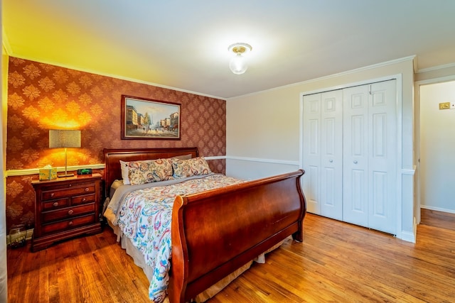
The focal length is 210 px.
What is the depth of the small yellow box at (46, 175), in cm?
250.3
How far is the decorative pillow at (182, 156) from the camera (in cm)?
397.1
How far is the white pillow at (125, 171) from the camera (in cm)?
298.8
